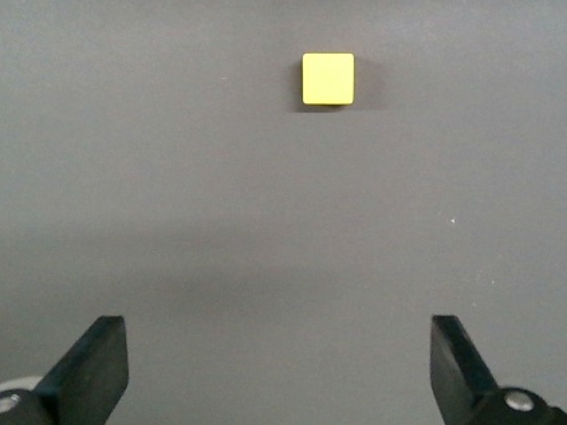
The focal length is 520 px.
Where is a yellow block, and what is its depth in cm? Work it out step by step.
Pixel: (327, 71)
Opposite edges: (329, 54), (329, 105)
Span in pixels = 105 - 54 = 51 px
Actual span ~ 5.0 cm
Depth = focal length * actual span / span in pixels = 520 * 5.0 / 51 = 51.0 cm
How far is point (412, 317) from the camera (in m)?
0.599
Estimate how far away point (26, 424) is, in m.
0.099
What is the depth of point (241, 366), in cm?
61.8
